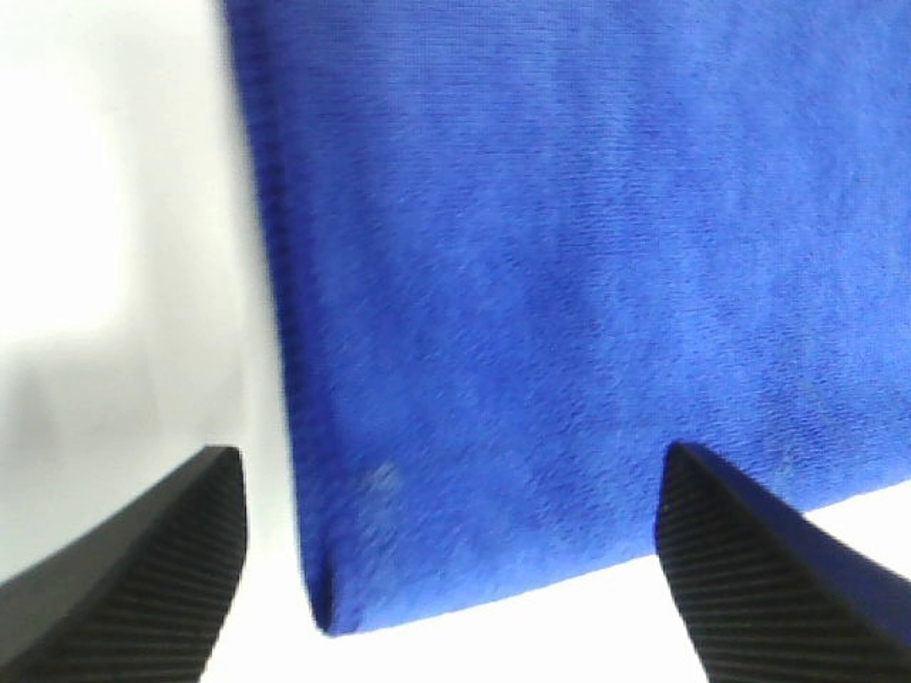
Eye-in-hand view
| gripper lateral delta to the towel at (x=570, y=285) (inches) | right 1.1 |
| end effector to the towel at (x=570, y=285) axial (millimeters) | 57 |
